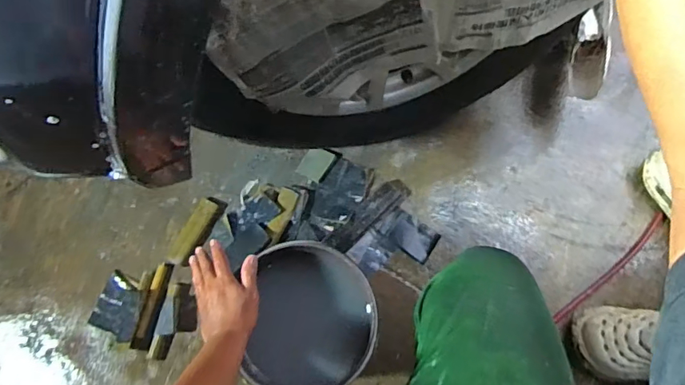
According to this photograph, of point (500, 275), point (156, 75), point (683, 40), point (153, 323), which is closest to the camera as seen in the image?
point (683, 40)

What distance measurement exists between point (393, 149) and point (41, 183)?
781 millimetres

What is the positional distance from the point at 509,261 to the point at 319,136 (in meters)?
0.500

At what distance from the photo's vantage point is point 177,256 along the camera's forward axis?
3.355 feet

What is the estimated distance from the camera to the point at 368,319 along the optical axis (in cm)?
75.5

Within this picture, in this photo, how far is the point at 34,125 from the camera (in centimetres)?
42.8

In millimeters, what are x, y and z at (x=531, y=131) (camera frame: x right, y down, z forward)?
(428, -138, 1125)

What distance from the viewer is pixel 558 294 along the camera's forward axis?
3.231 ft

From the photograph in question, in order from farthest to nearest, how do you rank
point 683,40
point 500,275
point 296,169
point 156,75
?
point 296,169
point 500,275
point 156,75
point 683,40

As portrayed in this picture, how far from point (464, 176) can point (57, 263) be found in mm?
887

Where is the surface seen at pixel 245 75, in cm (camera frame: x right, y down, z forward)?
(-14.1, -17.1, 72.5)

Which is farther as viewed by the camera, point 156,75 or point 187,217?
point 187,217

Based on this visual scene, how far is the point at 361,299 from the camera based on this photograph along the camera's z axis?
769 millimetres

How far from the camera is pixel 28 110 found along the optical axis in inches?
16.08

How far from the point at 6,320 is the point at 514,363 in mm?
996

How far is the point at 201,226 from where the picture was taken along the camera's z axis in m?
1.044

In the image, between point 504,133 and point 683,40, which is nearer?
point 683,40

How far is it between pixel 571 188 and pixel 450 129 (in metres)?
0.286

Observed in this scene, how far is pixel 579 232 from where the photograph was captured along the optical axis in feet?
3.330

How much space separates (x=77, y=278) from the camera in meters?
1.033

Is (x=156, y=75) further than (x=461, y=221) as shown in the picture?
No

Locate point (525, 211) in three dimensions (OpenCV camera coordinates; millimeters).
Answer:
(386, 40, 1049)

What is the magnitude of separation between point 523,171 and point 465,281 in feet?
1.646
